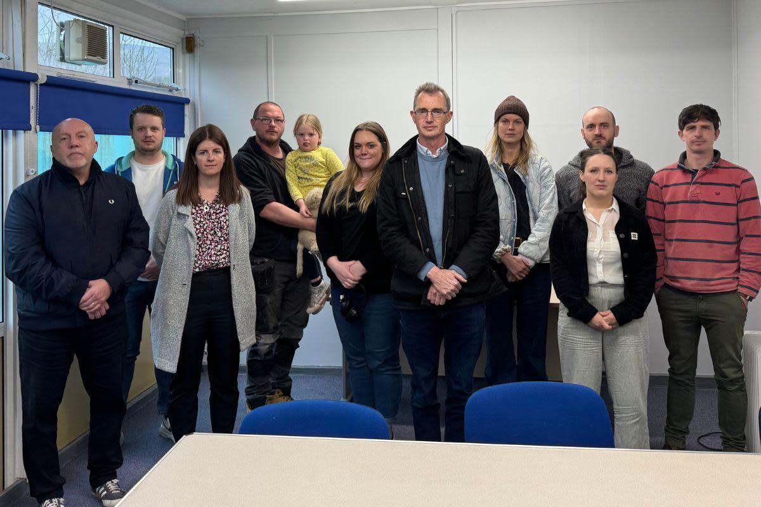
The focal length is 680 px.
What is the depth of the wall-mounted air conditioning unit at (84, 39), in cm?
379.9
